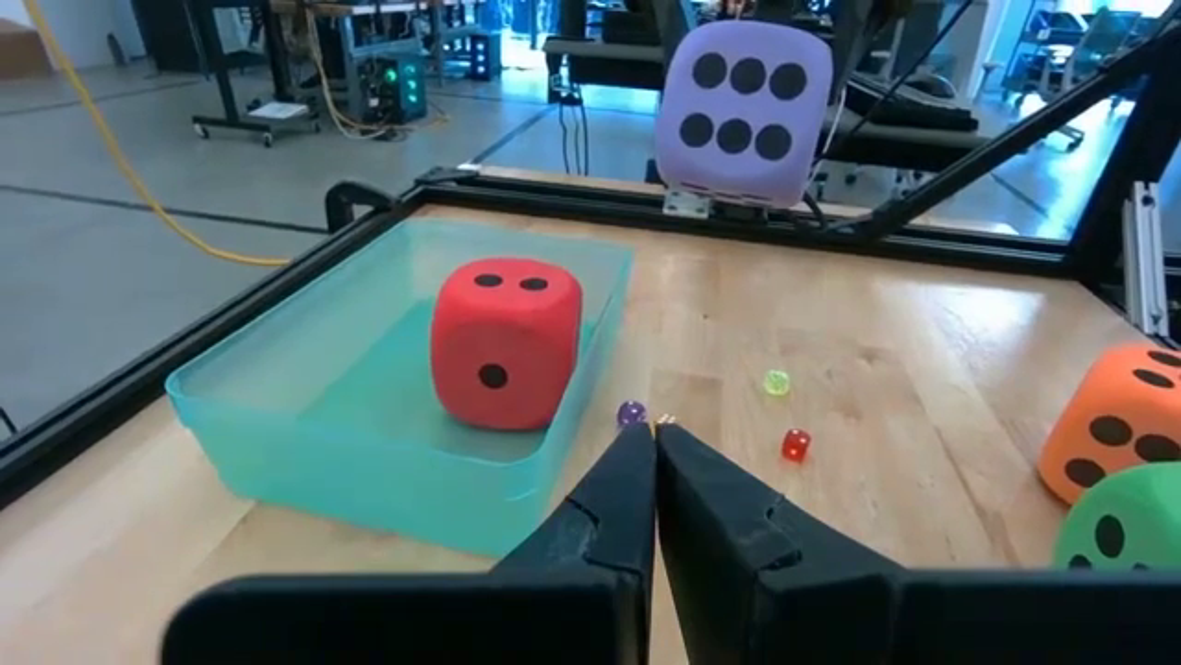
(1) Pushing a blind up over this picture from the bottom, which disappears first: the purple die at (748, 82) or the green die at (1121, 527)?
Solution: The green die
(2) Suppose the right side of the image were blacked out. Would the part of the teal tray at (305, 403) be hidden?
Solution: No
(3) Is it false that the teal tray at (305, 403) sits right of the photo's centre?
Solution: Yes
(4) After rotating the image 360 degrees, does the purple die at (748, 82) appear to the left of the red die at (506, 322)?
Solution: No
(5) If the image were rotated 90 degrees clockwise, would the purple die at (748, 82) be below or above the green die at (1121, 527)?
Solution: Above
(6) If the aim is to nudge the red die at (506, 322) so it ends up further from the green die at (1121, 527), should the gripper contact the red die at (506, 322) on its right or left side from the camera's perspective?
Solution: Right
